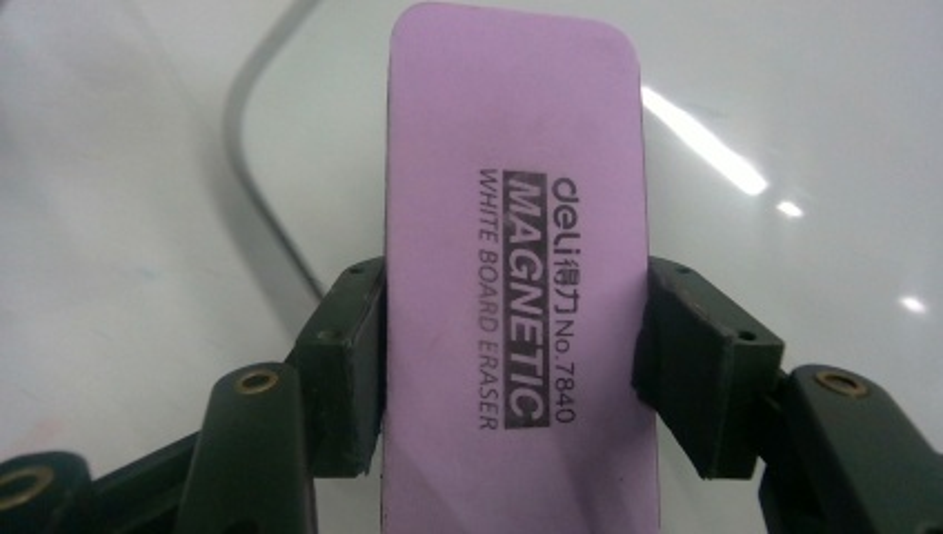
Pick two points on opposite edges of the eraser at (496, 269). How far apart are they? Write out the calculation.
Real span ~ 4.7 cm
Edge pixels: (388, 269), (646, 269)
Apparent span = 646 - 388 = 258 px
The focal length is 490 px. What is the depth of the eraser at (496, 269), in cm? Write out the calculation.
Distance = focal length * real span / apparent span = 490 * 4.7 / 258 = 8.9 cm
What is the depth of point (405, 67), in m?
0.085
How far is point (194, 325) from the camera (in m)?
0.157
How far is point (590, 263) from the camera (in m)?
0.087
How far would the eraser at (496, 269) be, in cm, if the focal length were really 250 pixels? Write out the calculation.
Distance = focal length * real span / apparent span = 250 * 4.7 / 258 = 4.6 cm
